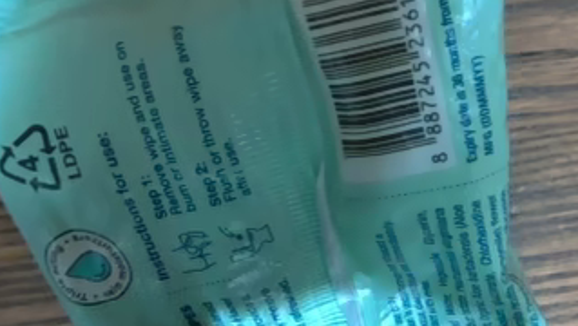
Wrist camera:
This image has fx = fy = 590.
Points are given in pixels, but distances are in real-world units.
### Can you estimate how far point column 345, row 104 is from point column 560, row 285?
It comes to 0.069 m.

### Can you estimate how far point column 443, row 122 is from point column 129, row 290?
It comes to 0.051 m.

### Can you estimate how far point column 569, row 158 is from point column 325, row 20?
It comes to 0.059 m.

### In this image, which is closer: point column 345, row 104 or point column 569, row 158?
Point column 345, row 104 is nearer.

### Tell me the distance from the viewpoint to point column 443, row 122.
About 0.077 m from the camera.

